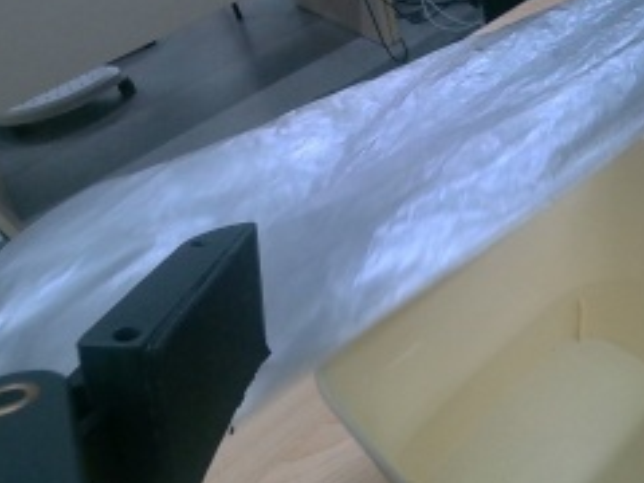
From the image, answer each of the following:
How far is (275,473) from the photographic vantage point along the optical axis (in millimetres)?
317

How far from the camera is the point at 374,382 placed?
0.224m

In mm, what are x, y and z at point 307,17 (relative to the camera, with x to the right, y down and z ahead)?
(-45, -779, 2034)

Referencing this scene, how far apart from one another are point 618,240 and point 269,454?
213 mm

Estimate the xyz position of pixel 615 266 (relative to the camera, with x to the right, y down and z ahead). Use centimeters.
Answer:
(14.1, 1.3, 26.2)

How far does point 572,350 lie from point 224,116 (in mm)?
1539

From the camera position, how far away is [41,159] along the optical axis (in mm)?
1817

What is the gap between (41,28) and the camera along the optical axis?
4.349ft

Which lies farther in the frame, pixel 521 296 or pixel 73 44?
pixel 73 44

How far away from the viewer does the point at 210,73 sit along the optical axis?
1.927 m

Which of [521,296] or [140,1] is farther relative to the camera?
[140,1]

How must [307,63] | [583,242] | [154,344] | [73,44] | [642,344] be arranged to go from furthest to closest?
[307,63], [73,44], [642,344], [583,242], [154,344]

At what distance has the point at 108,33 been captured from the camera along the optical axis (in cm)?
140.2

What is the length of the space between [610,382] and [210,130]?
1.527m

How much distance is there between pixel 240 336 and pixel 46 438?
0.033m

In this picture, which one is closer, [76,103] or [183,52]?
[76,103]

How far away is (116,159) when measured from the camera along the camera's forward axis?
171.8cm

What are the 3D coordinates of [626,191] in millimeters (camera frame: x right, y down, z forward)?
(129, -21, 230)

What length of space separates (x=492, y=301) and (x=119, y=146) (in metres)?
1.661

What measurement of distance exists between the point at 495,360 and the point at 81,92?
1.853 m

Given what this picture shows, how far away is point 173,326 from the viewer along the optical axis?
72mm

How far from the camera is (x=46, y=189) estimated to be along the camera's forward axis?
170.2 centimetres

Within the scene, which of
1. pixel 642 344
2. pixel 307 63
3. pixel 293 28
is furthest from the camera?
pixel 293 28
